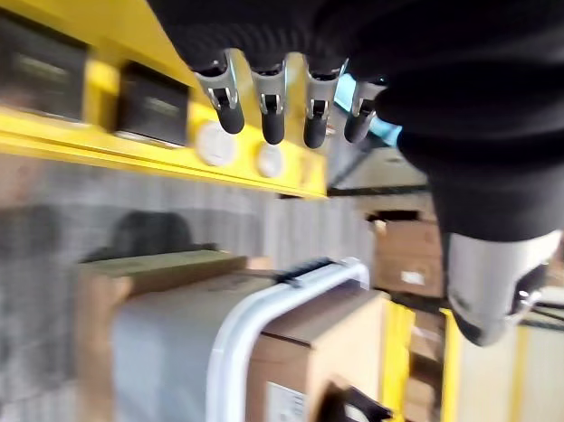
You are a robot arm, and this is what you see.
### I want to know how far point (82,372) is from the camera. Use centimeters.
55.5 centimeters from the camera.

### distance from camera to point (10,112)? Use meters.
I'd say 0.326 meters.

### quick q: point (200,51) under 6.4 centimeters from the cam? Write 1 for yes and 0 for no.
0

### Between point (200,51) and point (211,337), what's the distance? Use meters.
~0.326 meters

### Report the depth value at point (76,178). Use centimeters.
The camera is 57.5 centimeters from point (76,178).

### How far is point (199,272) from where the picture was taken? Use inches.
Roughly 24.7 inches.

